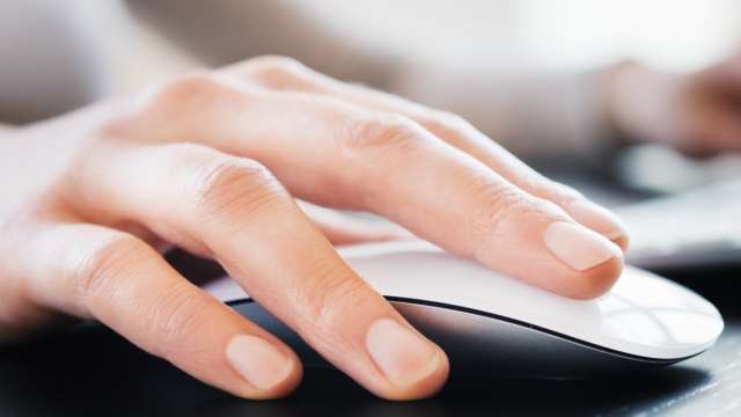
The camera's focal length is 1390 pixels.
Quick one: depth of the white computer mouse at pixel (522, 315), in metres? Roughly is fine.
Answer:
0.28 m
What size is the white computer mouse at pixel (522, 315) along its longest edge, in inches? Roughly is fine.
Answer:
4 in
